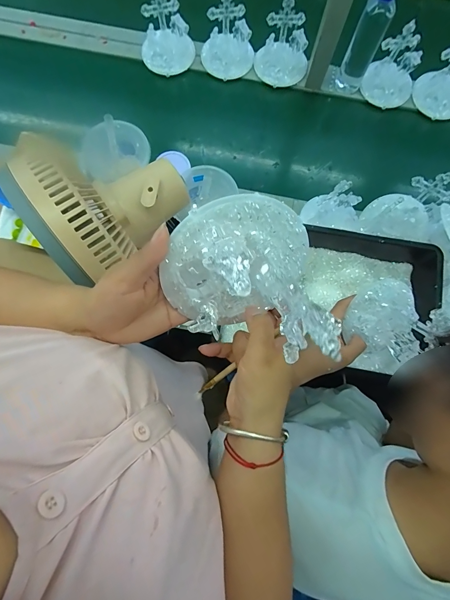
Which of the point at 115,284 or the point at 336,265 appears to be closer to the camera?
the point at 115,284

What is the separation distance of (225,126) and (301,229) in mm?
742

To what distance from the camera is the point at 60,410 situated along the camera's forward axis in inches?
8.32

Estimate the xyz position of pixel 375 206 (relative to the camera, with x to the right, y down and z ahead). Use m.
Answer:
(0.322, -0.200, 0.671)

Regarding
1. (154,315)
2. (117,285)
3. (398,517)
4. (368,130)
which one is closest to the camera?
(117,285)

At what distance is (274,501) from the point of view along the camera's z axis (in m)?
0.264

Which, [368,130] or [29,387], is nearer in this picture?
[29,387]

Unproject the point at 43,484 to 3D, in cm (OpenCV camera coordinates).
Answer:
(-10.5, 10.6, 18.1)

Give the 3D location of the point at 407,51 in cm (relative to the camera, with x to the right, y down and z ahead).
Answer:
(42.7, -58.1, 73.4)

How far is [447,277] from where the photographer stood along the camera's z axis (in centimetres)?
62.1

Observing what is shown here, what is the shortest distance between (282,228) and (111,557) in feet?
0.811

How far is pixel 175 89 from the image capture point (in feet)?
2.778

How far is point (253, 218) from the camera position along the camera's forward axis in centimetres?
24.2

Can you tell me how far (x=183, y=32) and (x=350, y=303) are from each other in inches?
30.09

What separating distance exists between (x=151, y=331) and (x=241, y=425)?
115 mm

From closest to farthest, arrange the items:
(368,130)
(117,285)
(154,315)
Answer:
1. (117,285)
2. (154,315)
3. (368,130)

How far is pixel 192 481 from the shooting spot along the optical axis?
249 mm

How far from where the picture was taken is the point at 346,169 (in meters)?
0.968

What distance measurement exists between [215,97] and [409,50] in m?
0.467

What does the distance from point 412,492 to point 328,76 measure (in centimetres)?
87.9

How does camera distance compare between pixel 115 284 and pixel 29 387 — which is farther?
pixel 115 284

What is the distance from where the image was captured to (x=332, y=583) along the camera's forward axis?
1.052ft

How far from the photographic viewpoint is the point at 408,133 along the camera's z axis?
33.61 inches
